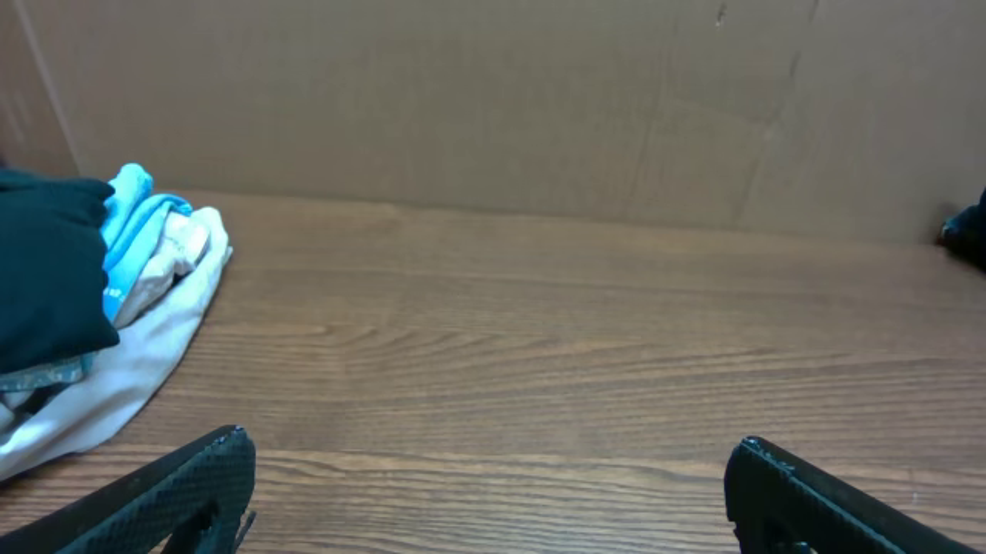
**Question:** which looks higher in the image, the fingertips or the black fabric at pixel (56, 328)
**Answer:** The black fabric at pixel (56, 328) is higher in the image.

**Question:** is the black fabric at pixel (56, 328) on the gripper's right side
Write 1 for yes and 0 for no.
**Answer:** 0

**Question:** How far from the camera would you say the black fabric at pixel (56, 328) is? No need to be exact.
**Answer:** I'd estimate 9 in.

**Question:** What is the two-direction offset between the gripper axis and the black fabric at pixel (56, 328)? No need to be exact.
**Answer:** Move the gripper 8 in left and 2 in down.

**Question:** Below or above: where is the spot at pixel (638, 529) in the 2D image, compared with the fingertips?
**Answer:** The spot at pixel (638, 529) appears below the fingertips in the 2D image.

